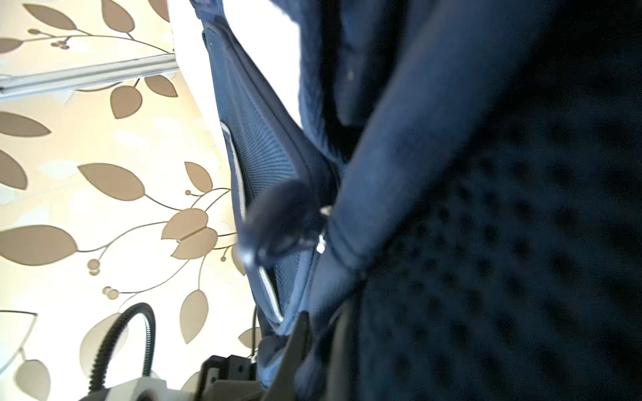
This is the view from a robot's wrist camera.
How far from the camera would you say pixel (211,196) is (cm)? Around 75.5 cm
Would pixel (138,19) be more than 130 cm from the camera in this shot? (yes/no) No
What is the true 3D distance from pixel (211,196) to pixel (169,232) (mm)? Around 156 mm
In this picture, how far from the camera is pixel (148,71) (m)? Around 0.673 m
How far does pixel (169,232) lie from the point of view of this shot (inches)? Around 27.0 in
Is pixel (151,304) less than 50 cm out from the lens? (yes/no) No
